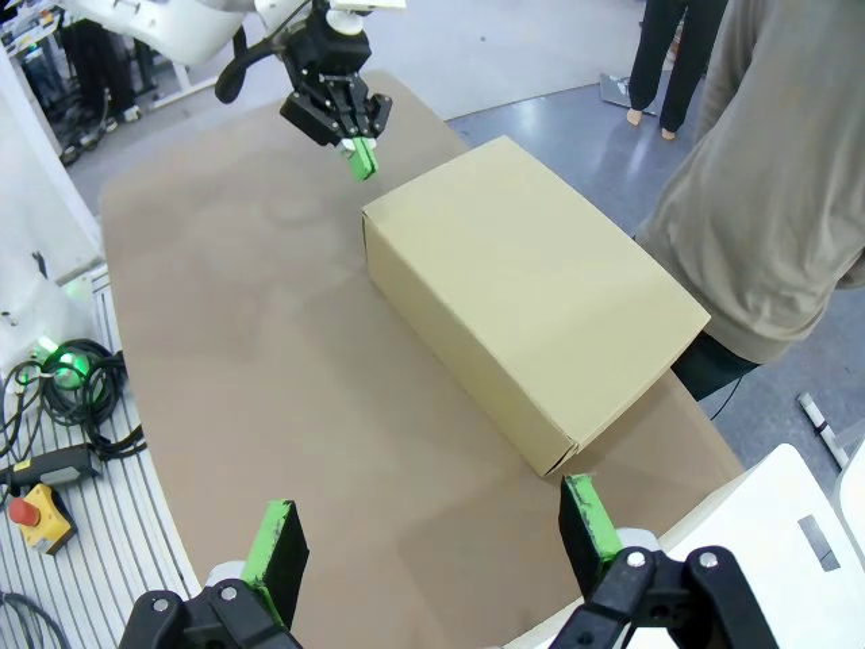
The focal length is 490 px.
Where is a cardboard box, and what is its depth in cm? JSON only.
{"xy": [545, 310], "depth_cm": 46.3}
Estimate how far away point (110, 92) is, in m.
2.225
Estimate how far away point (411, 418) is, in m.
0.533
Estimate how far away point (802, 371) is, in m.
1.555
